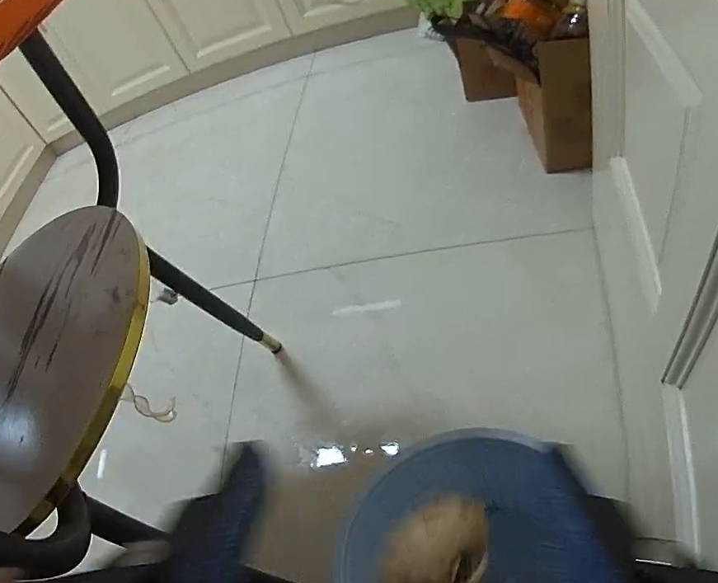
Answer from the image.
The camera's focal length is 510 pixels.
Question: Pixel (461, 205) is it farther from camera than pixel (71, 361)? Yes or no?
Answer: Yes

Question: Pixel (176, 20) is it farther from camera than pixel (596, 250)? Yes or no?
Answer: Yes

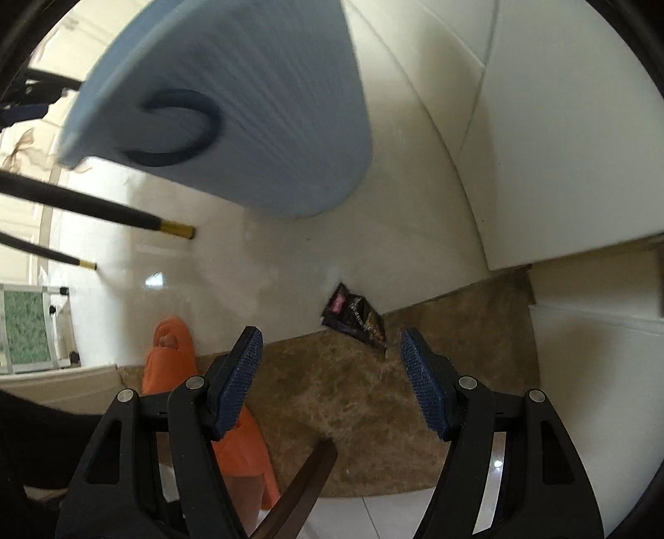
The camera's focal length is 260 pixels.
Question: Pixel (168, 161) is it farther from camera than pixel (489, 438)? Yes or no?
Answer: Yes

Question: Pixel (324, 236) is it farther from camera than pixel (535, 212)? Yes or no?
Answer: Yes

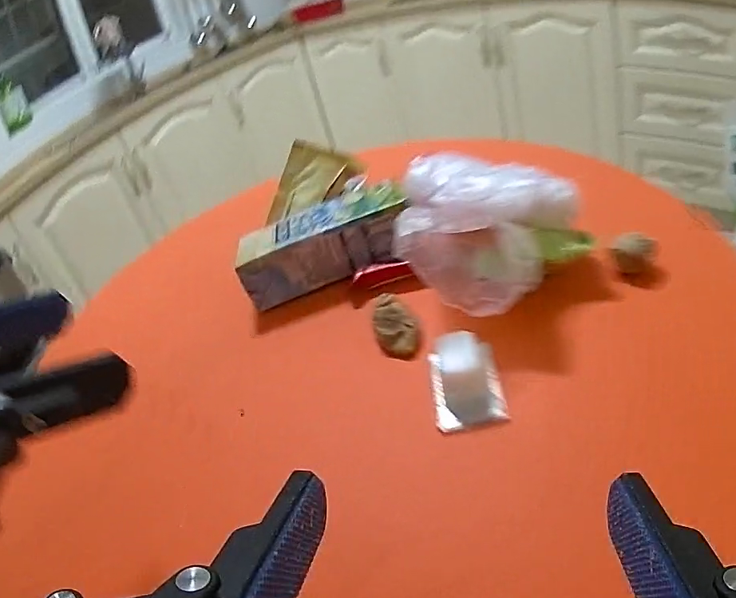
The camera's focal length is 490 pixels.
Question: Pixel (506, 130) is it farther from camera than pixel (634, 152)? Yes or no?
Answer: Yes

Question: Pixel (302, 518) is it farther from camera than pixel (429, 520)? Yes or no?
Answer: No

